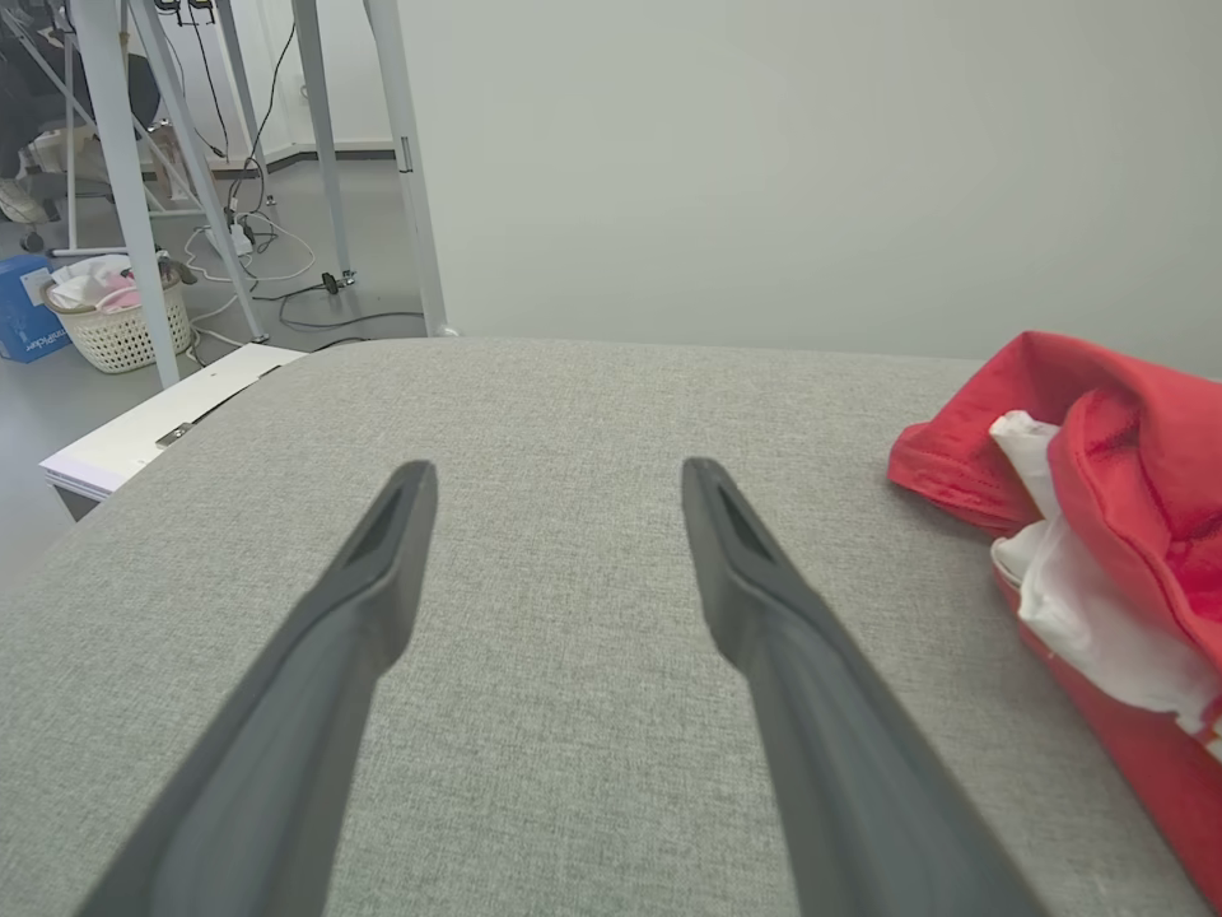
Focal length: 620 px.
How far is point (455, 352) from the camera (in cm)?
44.7
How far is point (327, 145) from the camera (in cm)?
144.3
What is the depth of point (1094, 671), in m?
0.165
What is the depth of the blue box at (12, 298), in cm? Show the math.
Actual size ~ 21.4 cm
Opposite edges: (1, 262), (32, 360)
Apparent size = sqrt((32 - 1)**2 + (360 - 262)**2) = 103 px
Distance from the camera = focal length * actual size / apparent size = 620 * 21.4 / 103 = 128.8 cm
